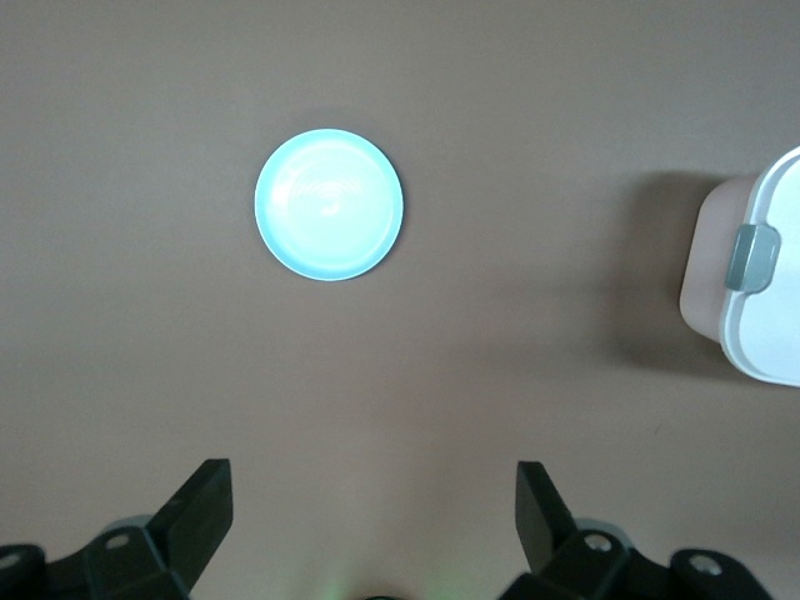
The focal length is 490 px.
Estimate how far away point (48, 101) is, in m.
0.61
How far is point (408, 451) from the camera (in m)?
0.67
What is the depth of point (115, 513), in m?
0.70
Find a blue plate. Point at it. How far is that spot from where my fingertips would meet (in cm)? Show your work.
Where the fingertips would meet: at (373, 488), depth ≈ 16.4 cm
Blue plate: at (329, 194), depth ≈ 61.1 cm
Ahead = object depth - fingertip depth = 61.1 - 16.4 = 44.7 cm
Right of the fingertips ≈ -8.4 cm
Down from the fingertips ≈ -20.2 cm
Total distance = √(ahead² + right² + down²) = √(44.7² + (-8.4)² + (-20.2)²) = 49.8 cm
